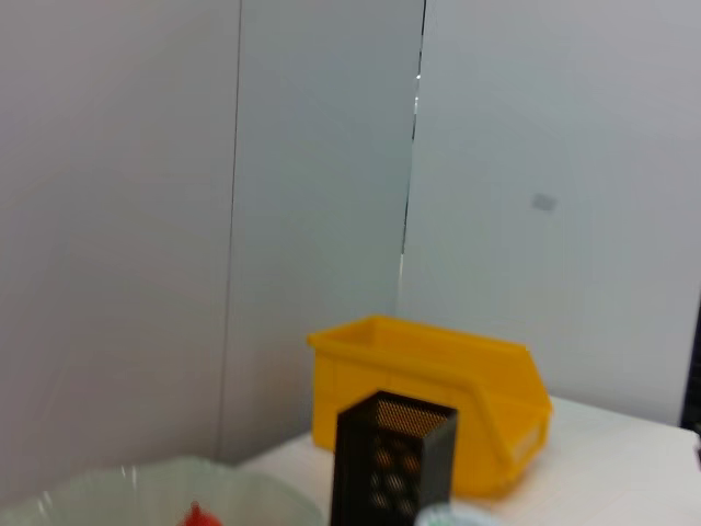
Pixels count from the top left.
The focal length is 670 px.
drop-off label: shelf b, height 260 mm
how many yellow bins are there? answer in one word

one

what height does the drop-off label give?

260 mm

Estimate depth: the pen holder at (389,461).

18.6 inches

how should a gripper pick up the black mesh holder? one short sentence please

grip it gently by its upper sides and keep it upright as you lift.

Which lies at the greater depth: the spot at (438,378) or the spot at pixel (454,419)?

The spot at (438,378)

depth from camera for the spot at pixel (98,392)

21.2 inches

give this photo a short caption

bin and mesh holder on a table

